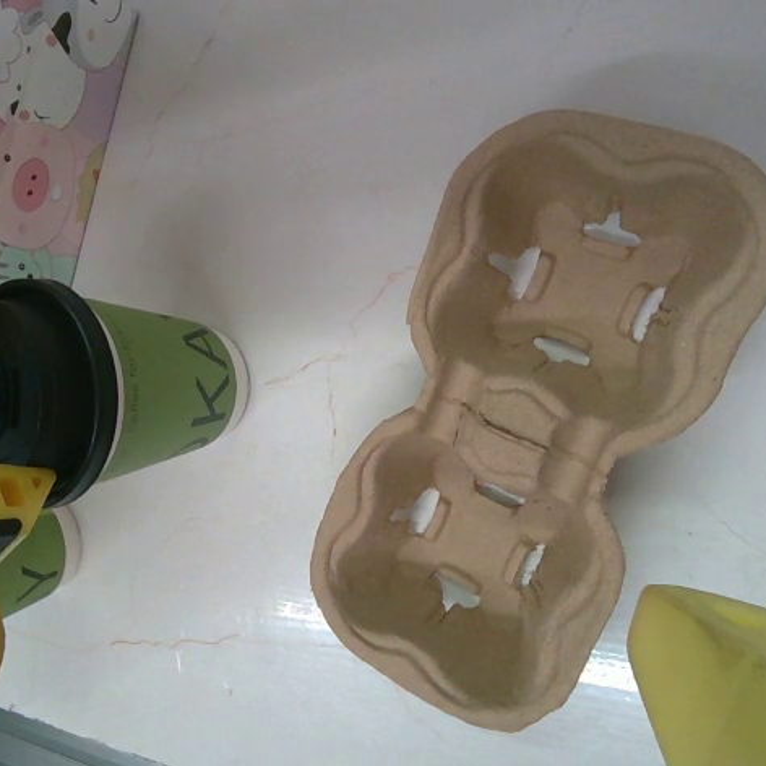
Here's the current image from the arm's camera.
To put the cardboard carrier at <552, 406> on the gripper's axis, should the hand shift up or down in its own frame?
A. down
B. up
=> A
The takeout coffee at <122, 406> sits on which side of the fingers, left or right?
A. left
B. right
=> A
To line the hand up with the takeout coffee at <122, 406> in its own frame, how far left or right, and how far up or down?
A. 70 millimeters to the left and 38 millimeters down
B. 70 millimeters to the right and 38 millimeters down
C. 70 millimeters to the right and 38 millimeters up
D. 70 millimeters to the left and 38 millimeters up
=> A
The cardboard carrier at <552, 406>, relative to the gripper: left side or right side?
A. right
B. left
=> A
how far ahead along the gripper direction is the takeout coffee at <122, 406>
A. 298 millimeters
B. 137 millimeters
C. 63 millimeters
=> B
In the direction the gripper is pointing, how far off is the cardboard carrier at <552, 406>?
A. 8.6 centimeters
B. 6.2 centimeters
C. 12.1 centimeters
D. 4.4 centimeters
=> C
